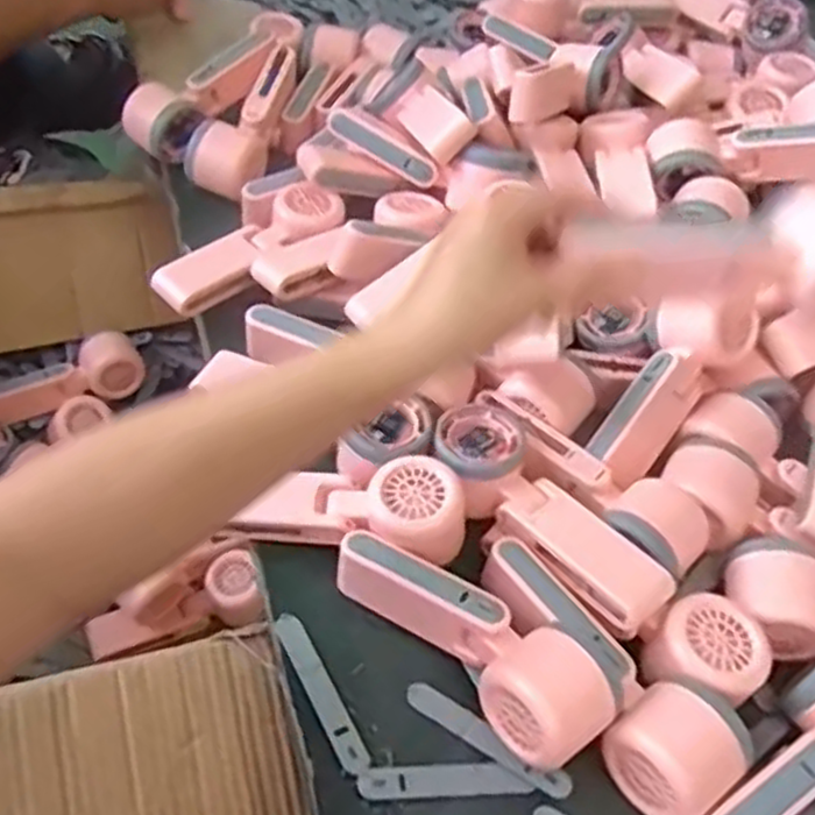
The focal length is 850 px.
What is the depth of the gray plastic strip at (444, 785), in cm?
45.1
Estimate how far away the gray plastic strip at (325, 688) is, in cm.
47.9
